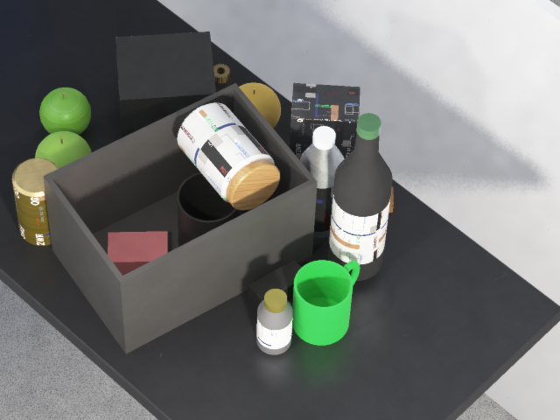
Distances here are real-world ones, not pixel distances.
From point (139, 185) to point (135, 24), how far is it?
0.36 m

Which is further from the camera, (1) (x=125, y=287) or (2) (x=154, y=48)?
(2) (x=154, y=48)

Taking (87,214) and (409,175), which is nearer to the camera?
(87,214)

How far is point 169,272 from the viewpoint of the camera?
2.41 m

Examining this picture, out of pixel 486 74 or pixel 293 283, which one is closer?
pixel 293 283

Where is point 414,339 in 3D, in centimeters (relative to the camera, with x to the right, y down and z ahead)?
(18.1, 17.4, 252.2)

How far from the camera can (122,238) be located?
2549 mm

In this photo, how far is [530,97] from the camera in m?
2.87

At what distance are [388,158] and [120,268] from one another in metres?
0.87

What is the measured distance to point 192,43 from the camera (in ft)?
8.88

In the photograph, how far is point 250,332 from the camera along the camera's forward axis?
2522mm

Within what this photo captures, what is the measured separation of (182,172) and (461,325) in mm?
446

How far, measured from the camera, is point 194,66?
2680mm

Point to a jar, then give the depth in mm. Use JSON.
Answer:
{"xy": [228, 156], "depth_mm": 2446}

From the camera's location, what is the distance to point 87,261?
245.1cm

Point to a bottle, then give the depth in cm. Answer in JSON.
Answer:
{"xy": [361, 202], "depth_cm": 242.9}

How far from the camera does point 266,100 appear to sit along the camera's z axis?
8.769 feet

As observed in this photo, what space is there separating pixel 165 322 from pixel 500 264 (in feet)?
1.56

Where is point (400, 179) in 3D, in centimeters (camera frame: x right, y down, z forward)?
(21.3, -5.3, 330.2)
